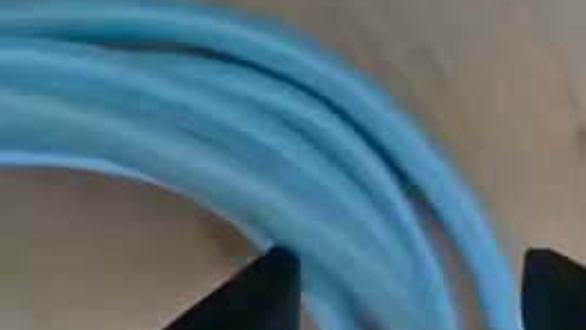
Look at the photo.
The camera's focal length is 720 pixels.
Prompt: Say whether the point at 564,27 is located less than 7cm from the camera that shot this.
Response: No.

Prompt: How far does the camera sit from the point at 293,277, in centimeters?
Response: ~9.5cm.

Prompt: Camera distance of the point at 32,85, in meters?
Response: ~0.097m.

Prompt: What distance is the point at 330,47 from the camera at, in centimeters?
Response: ~11.1cm.

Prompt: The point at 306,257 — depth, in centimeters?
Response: ~11.1cm.

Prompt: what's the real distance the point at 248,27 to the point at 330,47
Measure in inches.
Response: ~0.6in.

